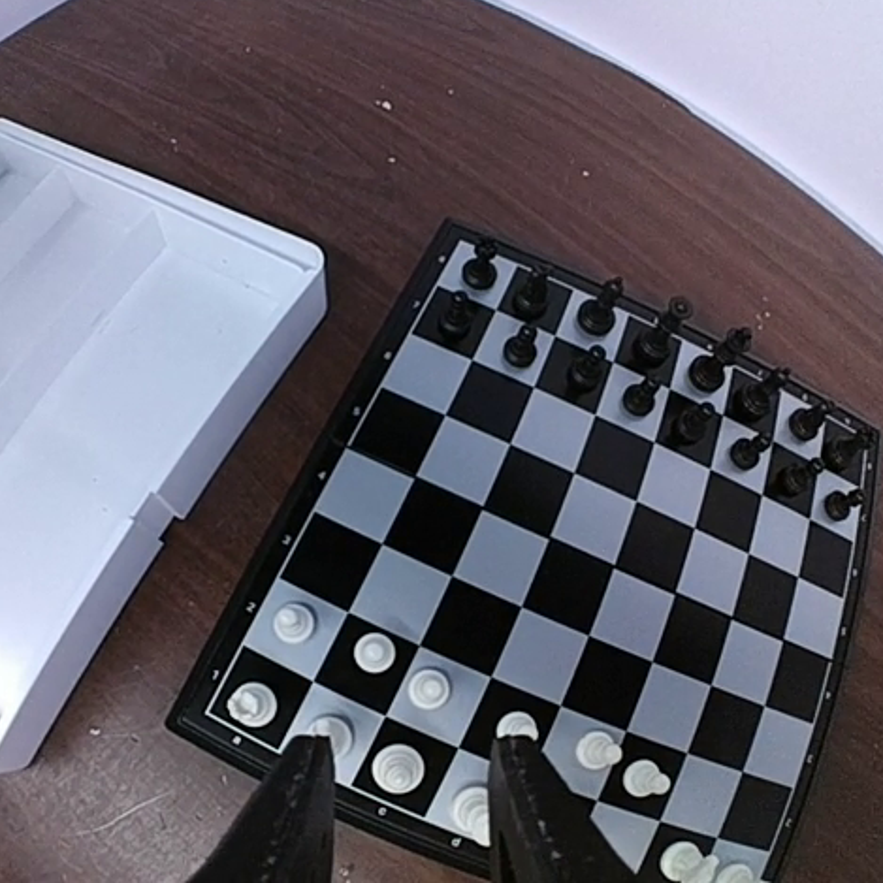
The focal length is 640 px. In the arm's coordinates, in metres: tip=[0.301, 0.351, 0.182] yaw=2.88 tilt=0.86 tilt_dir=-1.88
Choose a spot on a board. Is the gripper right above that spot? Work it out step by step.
Board: at (594, 573)
Going straight down, the gripper lands at: (392, 734)
Offset right in the picture: about 0.087 m
Offset up in the picture: about 0.064 m
Picture right, in the arm's axes = (cos(yaw), sin(yaw)) = (cos(2.88), sin(2.88)) = (-0.966, 0.259)
Picture up, in the arm's axes = (-sin(yaw), cos(yaw)) = (-0.259, -0.966)
Move = offset right * picture right + offset up * picture up = 0.087 * (-0.966, 0.259) + 0.064 * (-0.259, -0.966) = (-0.101, -0.039) m
Goal = tip + move = (0.301, 0.351) + (-0.101, -0.039) = (0.200, 0.312) m
Length of the move = sqrt((-0.101)^2 + (-0.039)^2) = 0.108 m
Lined up (within 0.02 m)? 0.108 >= 0.02, so no
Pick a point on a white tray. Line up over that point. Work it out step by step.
White tray: at (63, 332)
Going straight down, the gripper lands at: (392, 734)
Offset right in the picture: about -0.162 m
Offset up in the picture: about 0.177 m
Picture right, in the arm's axes = (cos(yaw), sin(yaw)) = (cos(2.88), sin(2.88)) = (-0.966, 0.259)
Picture up, in the arm's axes = (-sin(yaw), cos(yaw)) = (-0.259, -0.966)
Move = offset right * picture right + offset up * picture up = -0.162 * (-0.966, 0.259) + 0.177 * (-0.259, -0.966) = (0.111, -0.213) m
Goal = tip + move = (0.301, 0.351) + (0.111, -0.213) = (0.412, 0.138) m
Length of the move = sqrt(0.111^2 + (-0.213)^2) = 0.240 m
Lined up already (within 0.02 m)? 0.240 >= 0.02, so no
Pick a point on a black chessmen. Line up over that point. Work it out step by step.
Black chessmen: at (594, 317)
Going straight down, the gripper lands at: (392, 734)
Offset right in the picture: about 0.100 m
Offset up in the picture: about 0.184 m
Picture right, in the arm's axes = (cos(yaw), sin(yaw)) = (cos(2.88), sin(2.88)) = (-0.966, 0.259)
Picture up, in the arm's axes = (-sin(yaw), cos(yaw)) = (-0.259, -0.966)
Move = offset right * picture right + offset up * picture up = 0.100 * (-0.966, 0.259) + 0.184 * (-0.259, -0.966) = (-0.144, -0.152) m
Goal = tip + move = (0.301, 0.351) + (-0.144, -0.152) = (0.157, 0.199) m
Length of the move = sqrt((-0.144)^2 + (-0.152)^2) = 0.209 m
Lined up already (within 0.02 m)? 0.209 >= 0.02, so no
